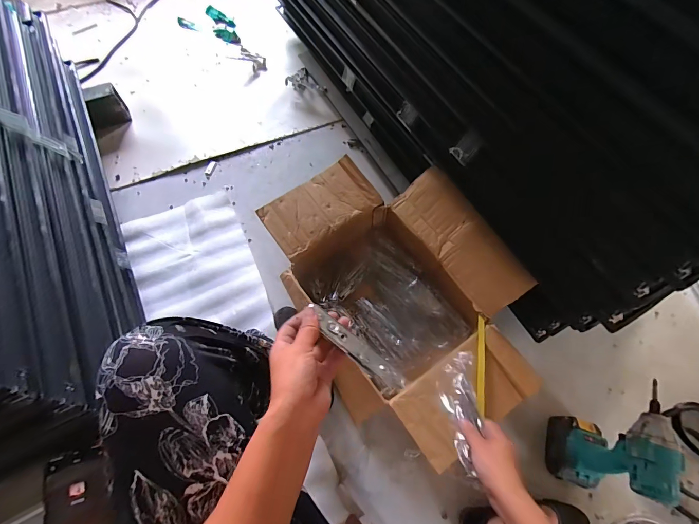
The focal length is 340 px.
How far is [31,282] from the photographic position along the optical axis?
437mm

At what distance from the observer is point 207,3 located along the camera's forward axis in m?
1.314

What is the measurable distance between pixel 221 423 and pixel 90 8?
1.709 m

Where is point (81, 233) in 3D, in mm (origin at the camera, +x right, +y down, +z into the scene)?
(-465, -50, 586)

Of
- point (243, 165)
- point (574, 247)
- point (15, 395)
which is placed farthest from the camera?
point (243, 165)

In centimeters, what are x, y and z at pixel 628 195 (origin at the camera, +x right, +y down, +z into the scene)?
(36.1, -8.5, 43.6)

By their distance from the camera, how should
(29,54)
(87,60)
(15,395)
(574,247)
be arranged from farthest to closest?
1. (87,60)
2. (29,54)
3. (574,247)
4. (15,395)

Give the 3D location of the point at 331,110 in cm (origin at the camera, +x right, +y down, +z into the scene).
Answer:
(-5.9, -50.0, 111.5)

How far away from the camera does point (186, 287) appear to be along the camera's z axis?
85.8cm

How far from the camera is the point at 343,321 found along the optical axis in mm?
424

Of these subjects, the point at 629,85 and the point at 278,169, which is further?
the point at 278,169

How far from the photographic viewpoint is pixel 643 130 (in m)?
0.394

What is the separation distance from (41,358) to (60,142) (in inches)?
18.59

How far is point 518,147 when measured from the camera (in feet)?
1.820

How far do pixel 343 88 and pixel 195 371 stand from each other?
0.964m

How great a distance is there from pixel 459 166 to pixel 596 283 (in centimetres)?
31.1

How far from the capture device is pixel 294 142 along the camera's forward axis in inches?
41.91

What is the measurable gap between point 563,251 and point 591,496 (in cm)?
56.5

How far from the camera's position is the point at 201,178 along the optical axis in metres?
1.001

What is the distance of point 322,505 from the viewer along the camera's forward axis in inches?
25.88

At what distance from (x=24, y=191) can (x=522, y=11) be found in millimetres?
767

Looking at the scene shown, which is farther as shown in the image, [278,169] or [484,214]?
[278,169]

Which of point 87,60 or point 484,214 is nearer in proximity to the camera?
point 484,214
